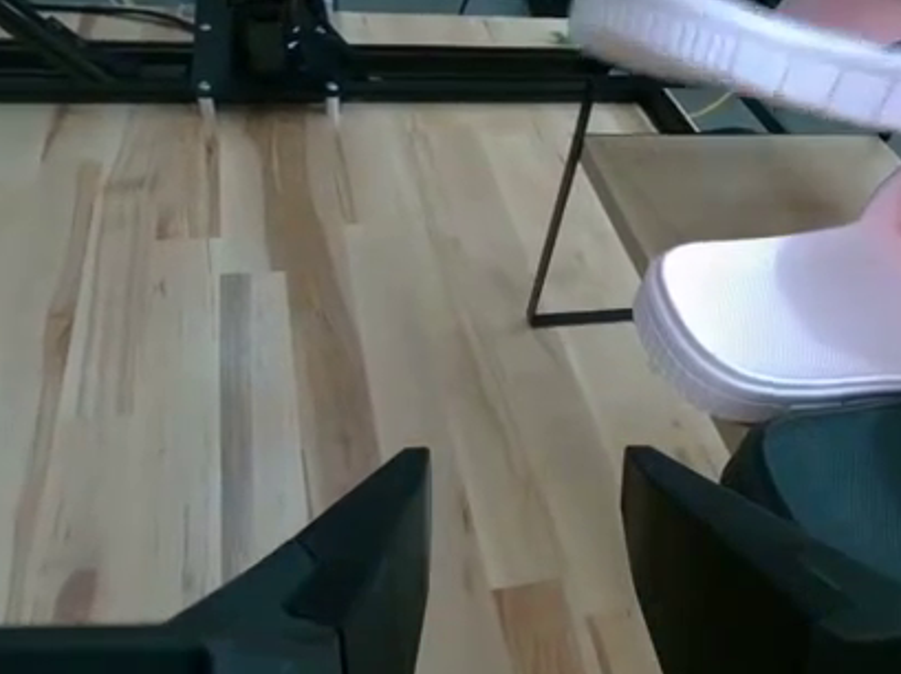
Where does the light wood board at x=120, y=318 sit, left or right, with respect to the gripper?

left

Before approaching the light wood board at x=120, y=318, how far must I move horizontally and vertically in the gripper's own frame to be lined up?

left by 23.2 centimetres; down by 8.0 centimetres

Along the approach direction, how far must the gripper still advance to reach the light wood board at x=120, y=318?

about 33.0 centimetres

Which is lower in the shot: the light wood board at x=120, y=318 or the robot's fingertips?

the robot's fingertips

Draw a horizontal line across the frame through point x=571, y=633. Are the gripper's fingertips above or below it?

above

